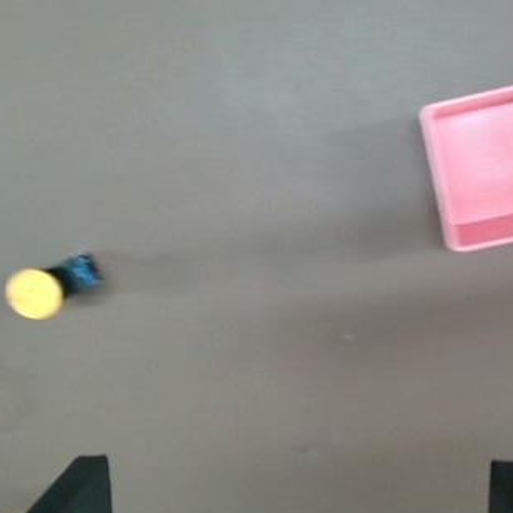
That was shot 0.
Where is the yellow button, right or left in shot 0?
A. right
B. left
B. left
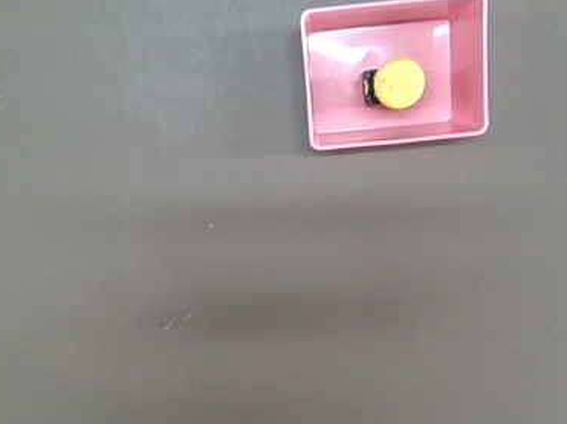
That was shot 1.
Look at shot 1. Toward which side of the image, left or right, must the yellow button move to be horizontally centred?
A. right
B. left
B. left
